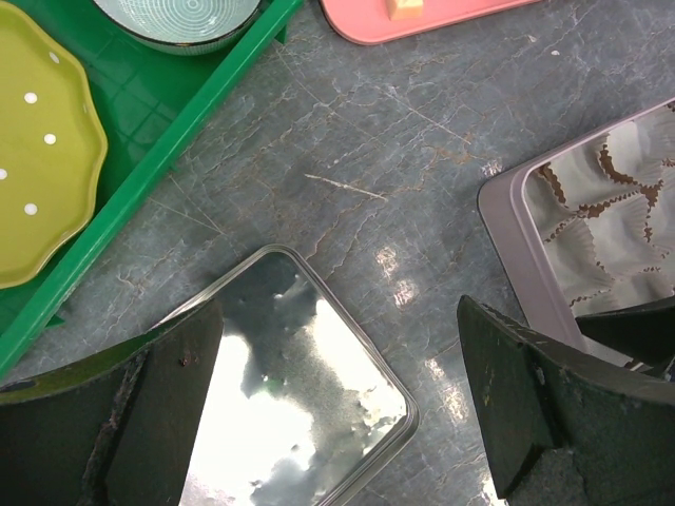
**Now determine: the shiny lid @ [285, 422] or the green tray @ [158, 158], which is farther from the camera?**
the shiny lid

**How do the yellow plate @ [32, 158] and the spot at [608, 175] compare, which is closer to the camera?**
the yellow plate @ [32, 158]

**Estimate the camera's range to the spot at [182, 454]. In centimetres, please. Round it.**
11cm

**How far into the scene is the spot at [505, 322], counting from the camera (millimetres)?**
115mm

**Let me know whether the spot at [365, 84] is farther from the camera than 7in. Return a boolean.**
true

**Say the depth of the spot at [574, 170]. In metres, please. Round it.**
0.36m

